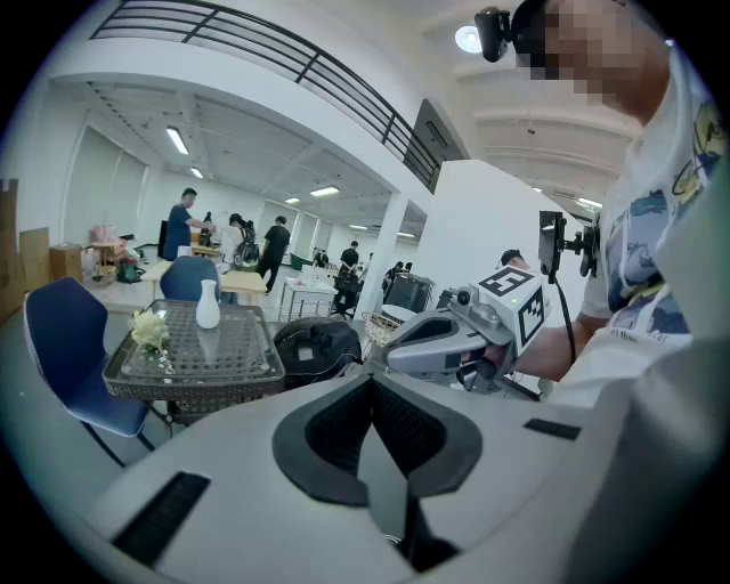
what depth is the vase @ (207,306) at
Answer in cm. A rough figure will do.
Around 58 centimeters

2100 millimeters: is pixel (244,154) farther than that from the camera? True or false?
True

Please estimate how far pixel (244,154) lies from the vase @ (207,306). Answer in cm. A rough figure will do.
Around 407 centimeters

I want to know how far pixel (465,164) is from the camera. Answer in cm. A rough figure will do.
Around 275 centimeters

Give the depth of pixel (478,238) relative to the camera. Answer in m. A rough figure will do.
Around 2.66 meters

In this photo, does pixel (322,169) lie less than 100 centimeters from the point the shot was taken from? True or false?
False

